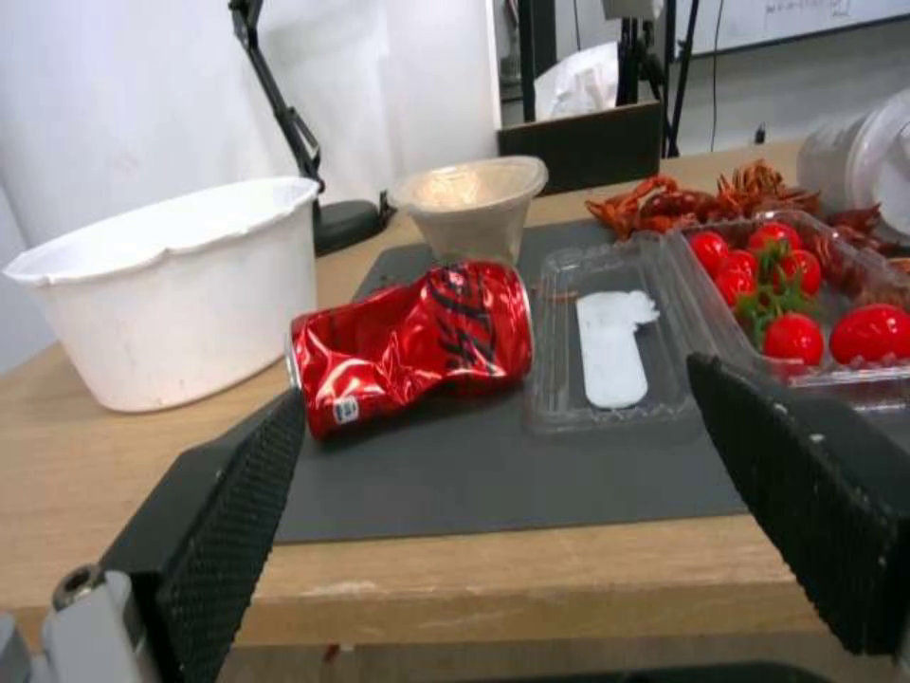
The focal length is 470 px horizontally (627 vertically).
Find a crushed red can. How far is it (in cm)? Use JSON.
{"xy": [453, 330], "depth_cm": 26.8}
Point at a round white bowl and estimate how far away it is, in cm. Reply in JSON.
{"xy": [169, 300], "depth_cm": 30.7}
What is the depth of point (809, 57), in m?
2.41
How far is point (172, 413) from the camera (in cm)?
34.1
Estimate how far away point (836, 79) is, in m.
2.44
